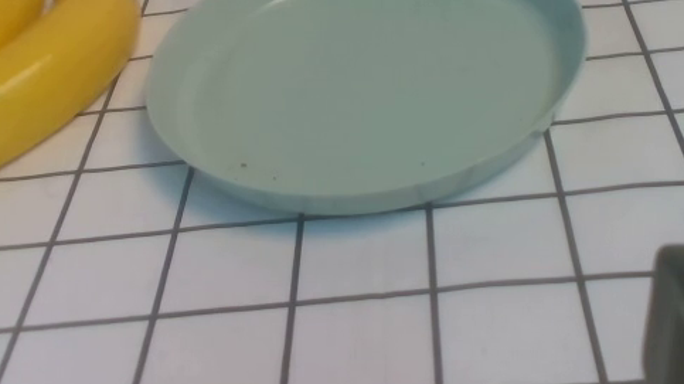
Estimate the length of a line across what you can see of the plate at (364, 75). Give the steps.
Physical span ~ 19.2 cm
Edge pixels: (150, 117), (586, 33)
Span in the image = sqrt((586 - 150)**2 + (117 - 33)**2) = 444 px
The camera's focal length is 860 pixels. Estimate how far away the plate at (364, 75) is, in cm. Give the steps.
Distance from the camera = focal length * physical span / span in the image = 860 * 19.2 / 444 = 37.2 cm
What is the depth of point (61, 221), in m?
0.35
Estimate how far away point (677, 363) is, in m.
0.11
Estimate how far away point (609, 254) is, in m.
0.30
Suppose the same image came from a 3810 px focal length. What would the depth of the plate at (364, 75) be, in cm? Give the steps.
Distance from the camera = focal length * physical span / span in the image = 3810 * 19.2 / 444 = 164.8 cm
